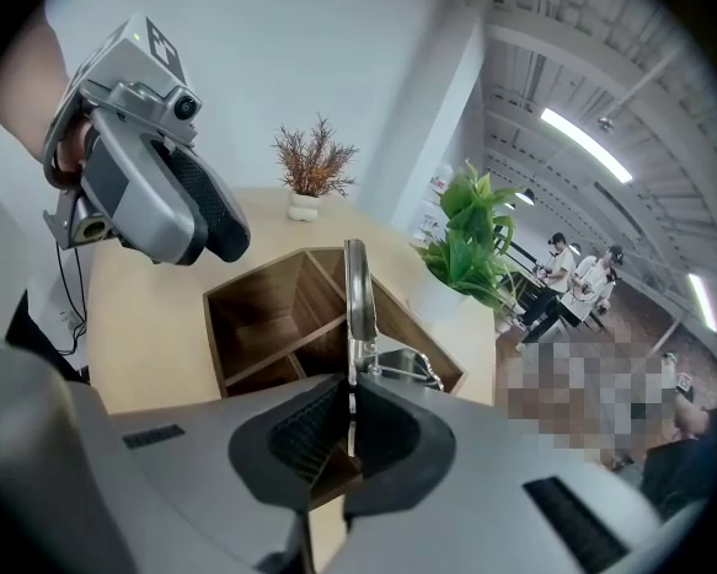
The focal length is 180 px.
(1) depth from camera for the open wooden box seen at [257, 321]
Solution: 214 millimeters
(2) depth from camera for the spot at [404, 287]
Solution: 446 millimeters
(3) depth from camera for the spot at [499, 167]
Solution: 3451 millimeters
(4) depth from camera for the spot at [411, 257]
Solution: 621 millimeters
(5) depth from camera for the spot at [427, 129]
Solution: 1008 millimeters
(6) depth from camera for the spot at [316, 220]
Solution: 580 millimeters
